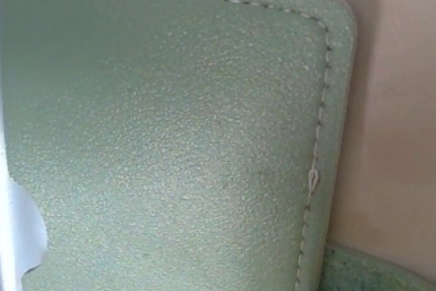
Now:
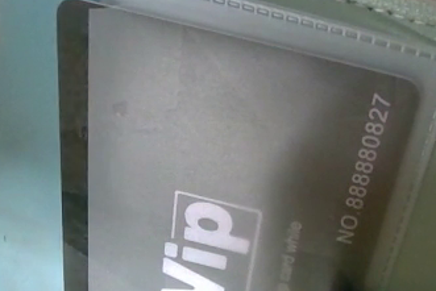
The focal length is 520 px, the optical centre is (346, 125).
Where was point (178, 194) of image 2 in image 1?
out of view
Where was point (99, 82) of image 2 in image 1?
out of view
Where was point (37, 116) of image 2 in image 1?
out of view
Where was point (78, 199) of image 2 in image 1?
out of view
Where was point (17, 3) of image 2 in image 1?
out of view
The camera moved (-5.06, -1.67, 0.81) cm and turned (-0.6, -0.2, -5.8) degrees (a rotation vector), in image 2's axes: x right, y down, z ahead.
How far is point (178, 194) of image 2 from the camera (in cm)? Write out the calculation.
In image 1: out of view, so can't triangulate
Estimated depth ~ 8.8 cm
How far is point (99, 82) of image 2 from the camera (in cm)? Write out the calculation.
In image 1: out of view, so can't triangulate
Estimated depth ~ 8.4 cm
